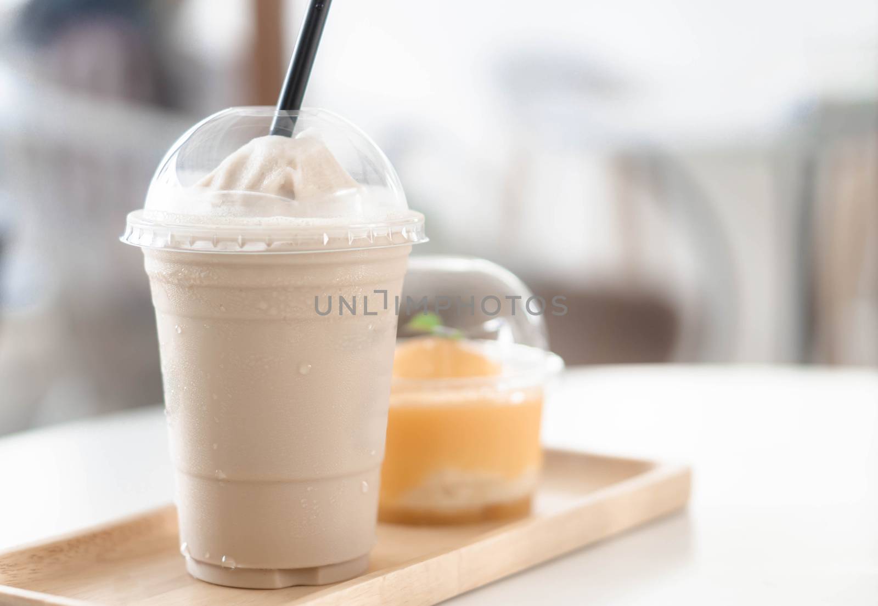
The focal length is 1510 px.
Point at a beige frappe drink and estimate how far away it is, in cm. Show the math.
Pixel: (275, 339)
Edges: (271, 111), (279, 585)
Apparent span = √((279 - 271)² + (585 - 111)²) = 474 px
True span ≈ 15.2 cm
Depth = focal length · true span / apparent span = 1510 · 15.2 / 474 = 48.4 cm
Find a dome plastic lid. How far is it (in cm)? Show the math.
Pixel: (274, 188)
Edges: (147, 191), (400, 188)
Apparent span = √((400 - 147)² + (191 - 188)²) = 253 px
True span ≈ 8.1 cm
Depth = focal length · true span / apparent span = 1510 · 8.1 / 253 = 48.3 cm
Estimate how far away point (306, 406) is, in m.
0.483
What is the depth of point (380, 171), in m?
0.510
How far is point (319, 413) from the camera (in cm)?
48.6
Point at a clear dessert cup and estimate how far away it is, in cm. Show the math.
Pixel: (463, 399)
Edges: (453, 522), (477, 260)
Apparent span = √((477 - 453)² + (522 - 260)²) = 263 px
True span ≈ 10.3 cm
Depth = focal length · true span / apparent span = 1510 · 10.3 / 263 = 59.1 cm
